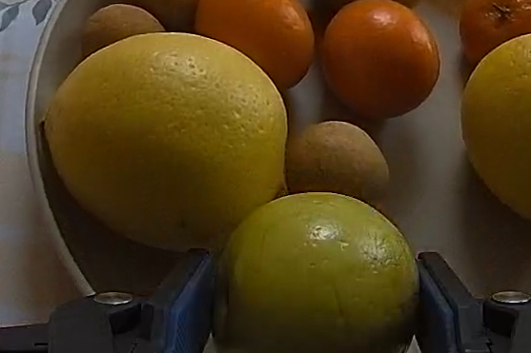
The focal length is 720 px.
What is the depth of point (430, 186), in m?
0.23
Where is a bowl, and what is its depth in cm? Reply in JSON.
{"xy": [441, 204], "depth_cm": 22.3}
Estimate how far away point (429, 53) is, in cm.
21.9
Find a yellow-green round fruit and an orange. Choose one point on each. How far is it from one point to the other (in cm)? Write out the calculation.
Yellow-green round fruit: at (166, 130), depth ~ 15.9 cm
Orange: at (377, 53), depth ~ 21.4 cm
Offset in the image plane ~ 5.7 cm
Depth offset = 21.4 - 15.9 = 5.5 cm
Straight-line distance = sqrt(offset in the image plane**2 + depth offset**2) = sqrt(5.7**2 + 5.5**2) = 7.9 cm
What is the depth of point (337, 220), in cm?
13.2
